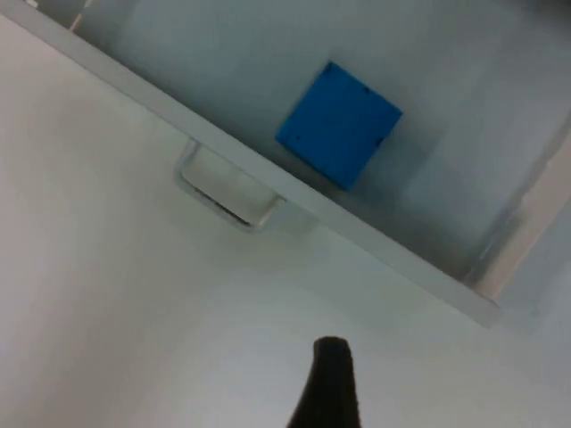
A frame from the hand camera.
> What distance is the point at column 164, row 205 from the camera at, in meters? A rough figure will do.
Close to 0.34 meters.
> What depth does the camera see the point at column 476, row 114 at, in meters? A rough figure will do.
About 0.35 meters from the camera.
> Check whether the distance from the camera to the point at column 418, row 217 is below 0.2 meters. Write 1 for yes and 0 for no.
0
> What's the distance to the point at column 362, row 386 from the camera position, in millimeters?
Roughly 329 millimeters from the viewpoint.
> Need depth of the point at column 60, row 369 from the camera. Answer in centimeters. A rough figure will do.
I'd say 33 centimeters.
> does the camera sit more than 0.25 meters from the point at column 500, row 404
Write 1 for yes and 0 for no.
1
